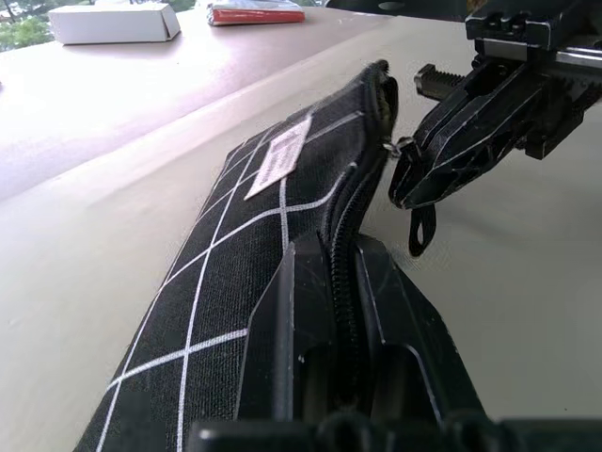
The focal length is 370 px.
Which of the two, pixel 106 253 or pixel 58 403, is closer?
pixel 58 403

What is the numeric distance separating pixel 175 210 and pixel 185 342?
0.144m

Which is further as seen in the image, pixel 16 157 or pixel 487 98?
pixel 16 157

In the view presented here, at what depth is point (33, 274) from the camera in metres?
0.199

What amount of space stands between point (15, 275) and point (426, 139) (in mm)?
222

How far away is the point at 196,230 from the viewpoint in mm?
177

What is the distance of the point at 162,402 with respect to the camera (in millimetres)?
105

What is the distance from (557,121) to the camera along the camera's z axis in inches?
5.92

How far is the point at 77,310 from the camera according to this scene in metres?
0.181

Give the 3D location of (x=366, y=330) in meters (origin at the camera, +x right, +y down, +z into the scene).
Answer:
(0.011, 0.018, 0.067)

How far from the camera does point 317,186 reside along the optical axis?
4.68 inches

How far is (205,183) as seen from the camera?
0.264 m

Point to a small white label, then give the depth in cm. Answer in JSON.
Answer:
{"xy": [278, 156], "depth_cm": 16.2}

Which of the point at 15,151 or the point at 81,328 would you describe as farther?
the point at 15,151

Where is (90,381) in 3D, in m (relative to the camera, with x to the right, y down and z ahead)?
(-0.089, 0.065, 0.154)

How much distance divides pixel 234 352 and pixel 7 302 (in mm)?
158

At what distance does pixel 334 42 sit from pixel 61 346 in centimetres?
51.9

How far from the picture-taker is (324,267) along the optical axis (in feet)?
0.245
